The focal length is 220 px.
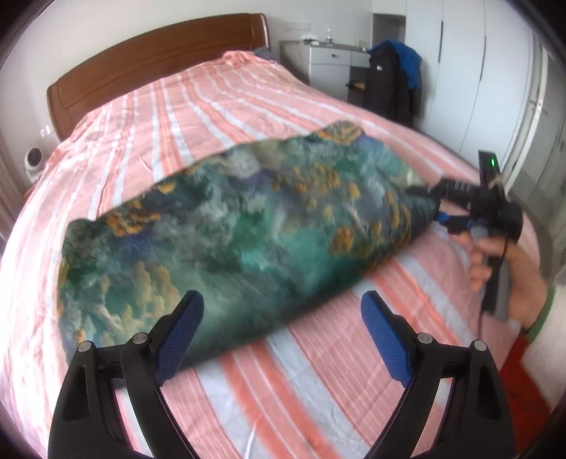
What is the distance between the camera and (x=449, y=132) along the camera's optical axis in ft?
4.89

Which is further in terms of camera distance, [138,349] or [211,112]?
[211,112]

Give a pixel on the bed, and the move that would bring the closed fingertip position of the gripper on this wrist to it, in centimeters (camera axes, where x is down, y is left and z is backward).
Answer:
(247, 105), offset (-54.5, 13.3, -61.3)

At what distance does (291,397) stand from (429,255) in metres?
0.24

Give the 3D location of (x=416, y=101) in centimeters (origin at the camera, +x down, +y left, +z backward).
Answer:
(-111.6, -113.0, -130.0)

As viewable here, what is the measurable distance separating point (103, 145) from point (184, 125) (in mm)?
437

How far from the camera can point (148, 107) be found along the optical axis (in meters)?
0.88

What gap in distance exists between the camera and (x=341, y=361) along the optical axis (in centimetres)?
16.7

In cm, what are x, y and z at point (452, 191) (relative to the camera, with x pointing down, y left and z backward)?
(-5.8, -23.1, -22.2)

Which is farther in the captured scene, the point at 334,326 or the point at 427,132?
the point at 427,132

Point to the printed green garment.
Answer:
(229, 225)

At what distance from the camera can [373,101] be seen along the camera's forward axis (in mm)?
1339

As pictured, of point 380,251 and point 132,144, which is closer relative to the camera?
point 380,251

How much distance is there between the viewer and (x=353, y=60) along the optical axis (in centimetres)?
131.1

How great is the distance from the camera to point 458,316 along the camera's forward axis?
17.9 cm

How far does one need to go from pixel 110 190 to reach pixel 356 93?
1.93 metres

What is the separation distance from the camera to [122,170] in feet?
1.56

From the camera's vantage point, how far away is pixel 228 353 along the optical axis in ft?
0.57

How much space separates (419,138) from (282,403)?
0.69 meters
